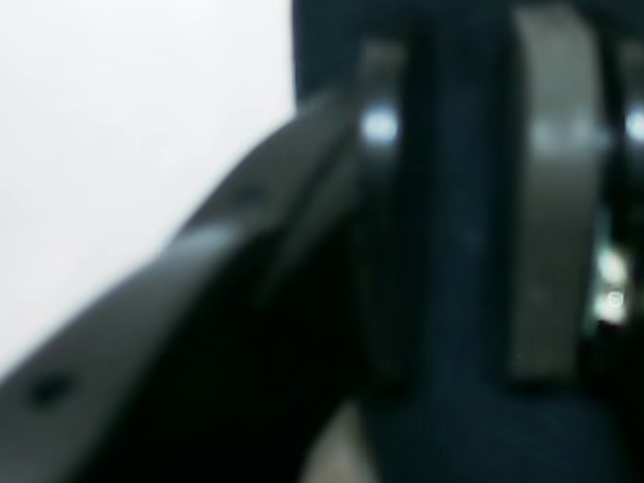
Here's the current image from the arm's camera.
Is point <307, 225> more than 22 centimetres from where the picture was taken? No
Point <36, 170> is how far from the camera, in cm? Approximately 13.5 centimetres
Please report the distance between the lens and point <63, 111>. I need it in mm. Approximately 134 millimetres
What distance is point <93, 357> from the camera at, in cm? Approximately 7.2 centimetres
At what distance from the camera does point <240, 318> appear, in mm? Approximately 82 millimetres
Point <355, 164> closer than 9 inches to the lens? Yes
